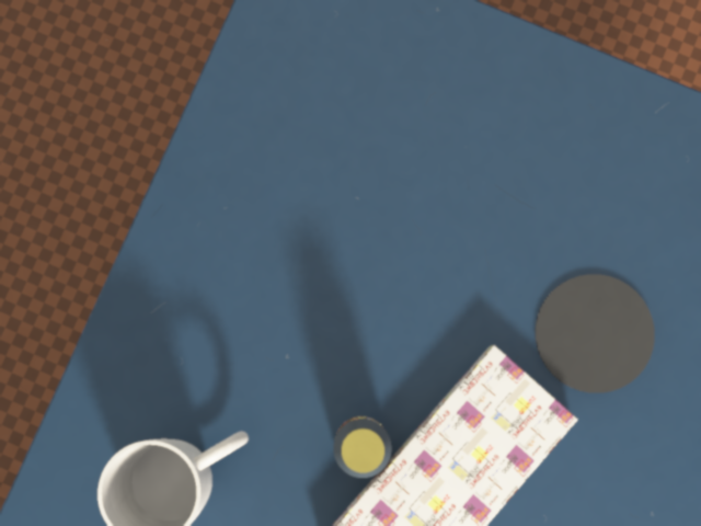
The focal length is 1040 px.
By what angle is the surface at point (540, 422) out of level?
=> about 0°
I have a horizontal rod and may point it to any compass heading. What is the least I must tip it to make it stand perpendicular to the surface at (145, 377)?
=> about 90°
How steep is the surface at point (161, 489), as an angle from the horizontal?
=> about 0°
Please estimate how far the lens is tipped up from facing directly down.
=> about 7°
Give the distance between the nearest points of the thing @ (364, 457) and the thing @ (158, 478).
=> about 6.5 cm
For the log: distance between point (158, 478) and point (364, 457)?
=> about 19.1 cm
